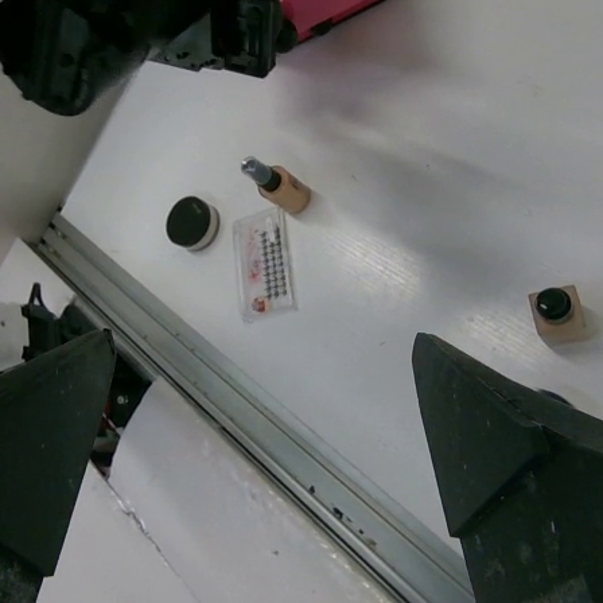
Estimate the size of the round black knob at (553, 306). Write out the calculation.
Real size: about 2.2 cm
Edges: (553, 288), (553, 322)
Apparent size = 322 - 288 = 34 px
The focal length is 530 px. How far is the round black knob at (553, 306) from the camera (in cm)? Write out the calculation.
Depth = focal length * real size / apparent size = 530 * 2.2 / 34 = 34.3 cm
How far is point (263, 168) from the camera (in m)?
0.512
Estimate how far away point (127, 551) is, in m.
0.598
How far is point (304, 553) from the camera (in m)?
0.483
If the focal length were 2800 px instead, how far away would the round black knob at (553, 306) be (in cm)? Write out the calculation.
Depth = focal length * real size / apparent size = 2800 * 2.2 / 34 = 181.2 cm
